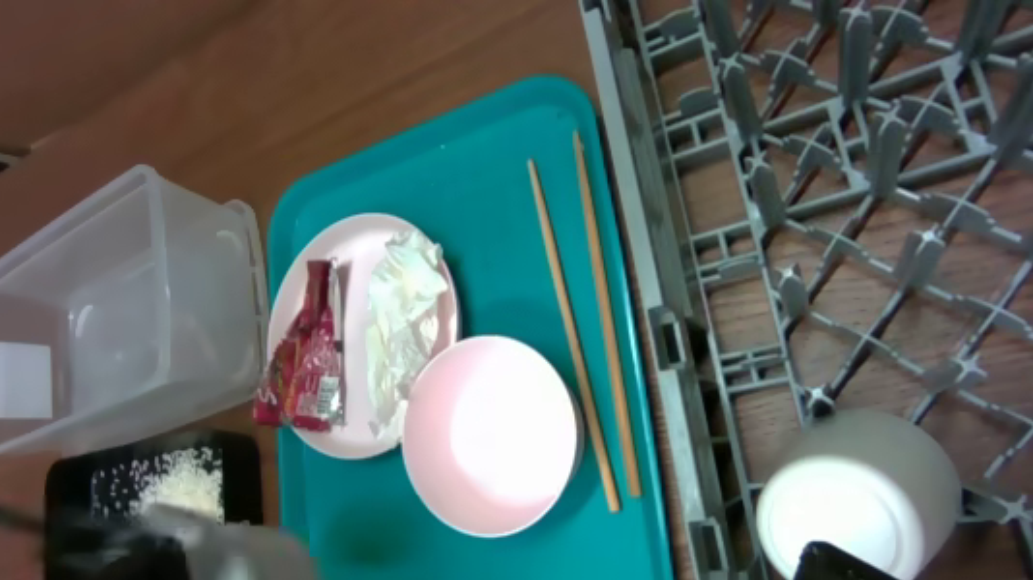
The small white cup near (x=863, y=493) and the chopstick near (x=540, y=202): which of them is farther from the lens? the chopstick
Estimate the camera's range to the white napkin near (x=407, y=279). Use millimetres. Approximately 436 millimetres.
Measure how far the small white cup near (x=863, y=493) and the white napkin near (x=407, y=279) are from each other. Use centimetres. Just about 30.2 centimetres.
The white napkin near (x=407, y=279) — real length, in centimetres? Around 14.9 centimetres, longest side.
